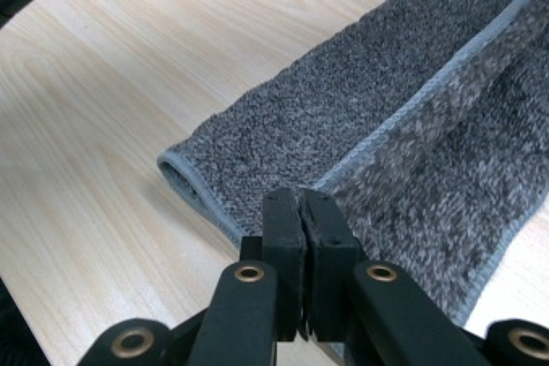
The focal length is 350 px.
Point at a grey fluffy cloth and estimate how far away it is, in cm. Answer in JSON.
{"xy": [423, 120], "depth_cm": 16.8}
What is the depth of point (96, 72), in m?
0.22
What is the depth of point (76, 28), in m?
0.24
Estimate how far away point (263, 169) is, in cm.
17.2
